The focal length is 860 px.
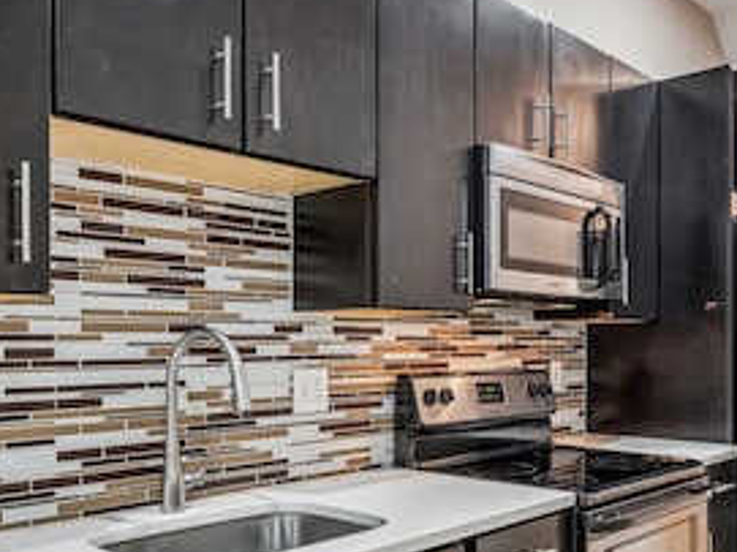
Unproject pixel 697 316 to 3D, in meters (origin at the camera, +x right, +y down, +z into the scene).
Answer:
(1.17, 0.15, 2.98)

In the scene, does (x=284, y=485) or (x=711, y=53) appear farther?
(x=711, y=53)

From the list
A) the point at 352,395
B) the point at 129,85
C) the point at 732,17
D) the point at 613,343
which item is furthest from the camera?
the point at 732,17

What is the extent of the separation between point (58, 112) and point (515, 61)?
55.0 inches

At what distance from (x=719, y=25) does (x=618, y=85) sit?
157 cm

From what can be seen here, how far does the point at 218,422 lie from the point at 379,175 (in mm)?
707

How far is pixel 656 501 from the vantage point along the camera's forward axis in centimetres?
230

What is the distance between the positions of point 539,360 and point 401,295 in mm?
1174

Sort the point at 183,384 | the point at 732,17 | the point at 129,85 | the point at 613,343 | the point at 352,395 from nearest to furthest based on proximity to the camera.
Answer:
1. the point at 129,85
2. the point at 183,384
3. the point at 352,395
4. the point at 613,343
5. the point at 732,17

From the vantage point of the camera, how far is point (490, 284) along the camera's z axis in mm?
2263

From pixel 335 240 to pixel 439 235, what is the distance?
26cm

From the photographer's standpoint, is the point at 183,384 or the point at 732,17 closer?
the point at 183,384

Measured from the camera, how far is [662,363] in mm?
3083

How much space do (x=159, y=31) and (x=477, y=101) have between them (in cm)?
98

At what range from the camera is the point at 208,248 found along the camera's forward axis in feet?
6.84

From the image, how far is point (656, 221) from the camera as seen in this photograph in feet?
10.1

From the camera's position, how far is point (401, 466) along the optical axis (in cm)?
251

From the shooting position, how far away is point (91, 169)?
73.8 inches

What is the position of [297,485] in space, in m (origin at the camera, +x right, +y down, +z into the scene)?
(-0.18, 0.54, 2.19)

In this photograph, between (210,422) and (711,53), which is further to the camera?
(711,53)

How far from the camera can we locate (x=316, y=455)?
2.30 metres

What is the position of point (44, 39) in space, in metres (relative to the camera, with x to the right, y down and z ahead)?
(-0.52, -0.38, 1.47)

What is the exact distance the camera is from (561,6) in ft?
10.5
